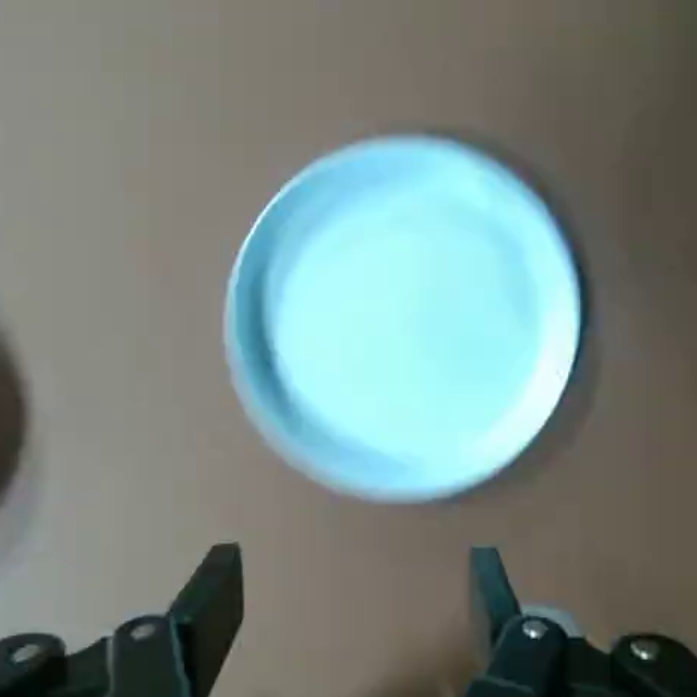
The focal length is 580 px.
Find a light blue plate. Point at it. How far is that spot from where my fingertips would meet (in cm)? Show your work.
Where the fingertips would meet: at (358, 565), depth ≈ 15.6 cm
Light blue plate: at (403, 315), depth ≈ 32.0 cm
Forward = object depth − fingertip depth = 32.0 − 15.6 = 16.4 cm
Right of the fingertips ≈ 1.6 cm
Down from the fingertips ≈ -8.0 cm
Total distance = √(forward² + right² + down²) = √(16.4² + 1.6² + (-8.0)²) = 18.3 cm
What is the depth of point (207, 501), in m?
0.313
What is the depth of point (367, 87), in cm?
31.3
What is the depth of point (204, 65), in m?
0.302
